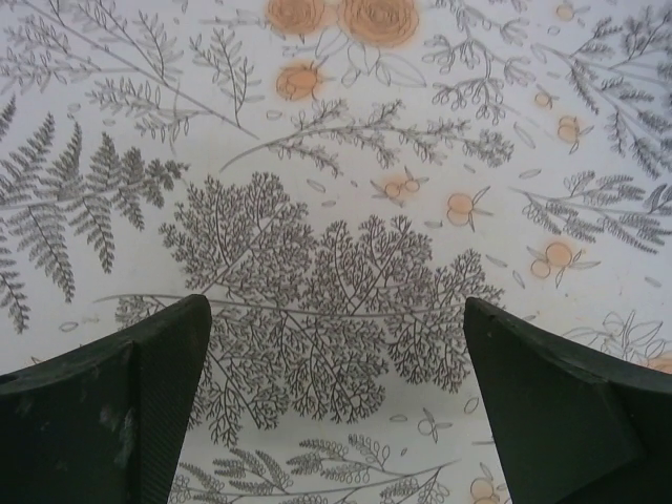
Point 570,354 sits 9 cm from the camera.
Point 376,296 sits 17 cm from the camera.
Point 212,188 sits 18 cm from the camera.
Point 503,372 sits 12 cm from the camera.
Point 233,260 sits 17 cm from the camera.
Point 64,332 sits 16 cm from the camera.
